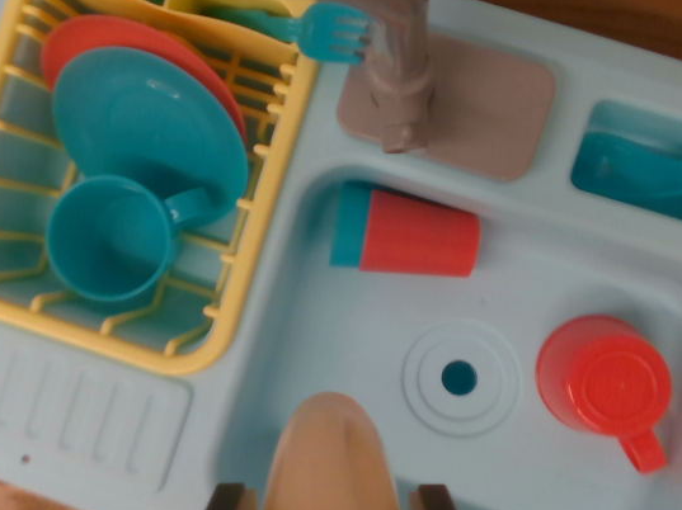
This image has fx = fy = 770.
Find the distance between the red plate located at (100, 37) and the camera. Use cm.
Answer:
33.4 cm
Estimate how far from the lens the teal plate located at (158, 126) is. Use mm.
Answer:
368 mm
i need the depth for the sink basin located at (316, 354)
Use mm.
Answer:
402 mm
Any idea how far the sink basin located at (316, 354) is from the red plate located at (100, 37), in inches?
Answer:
7.3 in
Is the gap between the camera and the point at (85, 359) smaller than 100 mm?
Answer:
No
